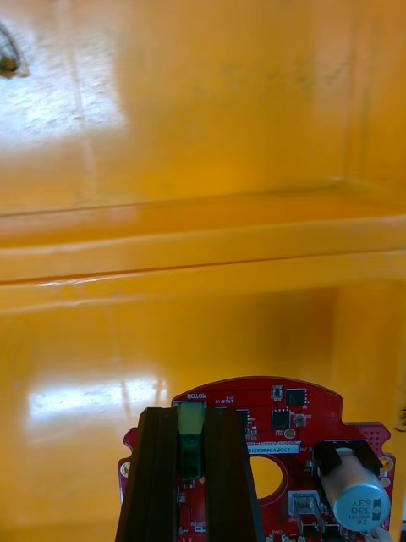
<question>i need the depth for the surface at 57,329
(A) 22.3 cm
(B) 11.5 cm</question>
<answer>(A) 22.3 cm</answer>
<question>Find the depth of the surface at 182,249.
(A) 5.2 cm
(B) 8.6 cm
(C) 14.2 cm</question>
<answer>(C) 14.2 cm</answer>
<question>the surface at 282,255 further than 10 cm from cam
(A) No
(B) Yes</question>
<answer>(B) Yes</answer>
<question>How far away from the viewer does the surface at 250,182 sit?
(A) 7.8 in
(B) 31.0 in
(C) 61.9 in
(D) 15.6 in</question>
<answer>(A) 7.8 in</answer>
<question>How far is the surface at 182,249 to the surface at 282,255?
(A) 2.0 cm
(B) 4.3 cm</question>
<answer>(B) 4.3 cm</answer>
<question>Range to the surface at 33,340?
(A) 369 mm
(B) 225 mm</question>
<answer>(B) 225 mm</answer>
